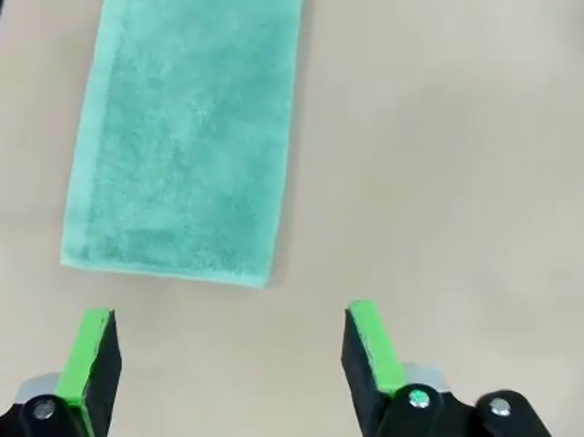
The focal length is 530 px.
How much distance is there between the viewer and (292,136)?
0.42m

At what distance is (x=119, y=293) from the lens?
0.41 meters

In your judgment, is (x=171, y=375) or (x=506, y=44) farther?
(x=506, y=44)

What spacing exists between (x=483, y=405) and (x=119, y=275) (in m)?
0.35

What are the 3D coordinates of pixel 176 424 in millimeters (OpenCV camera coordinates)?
(-89, 167, 395)

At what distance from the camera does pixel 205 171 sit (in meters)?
0.41

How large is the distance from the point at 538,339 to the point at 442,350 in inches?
3.45

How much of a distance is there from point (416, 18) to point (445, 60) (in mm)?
46

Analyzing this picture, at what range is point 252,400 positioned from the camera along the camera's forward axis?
1.307 ft

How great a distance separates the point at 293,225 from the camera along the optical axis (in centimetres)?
41.5

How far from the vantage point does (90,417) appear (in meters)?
0.11

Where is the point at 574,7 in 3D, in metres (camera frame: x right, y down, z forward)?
(0.286, -0.201, 0.441)

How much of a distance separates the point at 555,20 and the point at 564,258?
0.730ft

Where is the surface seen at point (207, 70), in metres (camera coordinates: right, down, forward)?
(-0.069, -0.124, 0.424)

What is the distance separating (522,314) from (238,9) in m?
0.35

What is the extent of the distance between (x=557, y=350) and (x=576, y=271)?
7.0 centimetres

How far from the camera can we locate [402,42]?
433mm

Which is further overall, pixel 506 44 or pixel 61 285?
pixel 506 44

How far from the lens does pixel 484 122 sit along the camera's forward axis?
1.399 feet

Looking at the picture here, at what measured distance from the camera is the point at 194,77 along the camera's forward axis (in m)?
0.42
